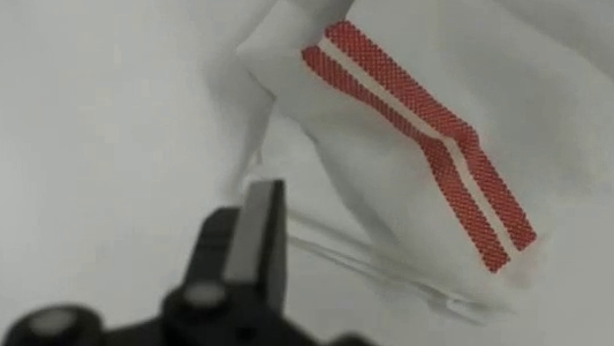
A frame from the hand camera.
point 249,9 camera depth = 37 centimeters.
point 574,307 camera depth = 41 centimeters.
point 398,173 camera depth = 37 centimeters.
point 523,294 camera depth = 41 centimeters.
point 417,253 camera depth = 39 centimeters.
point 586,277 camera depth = 41 centimeters.
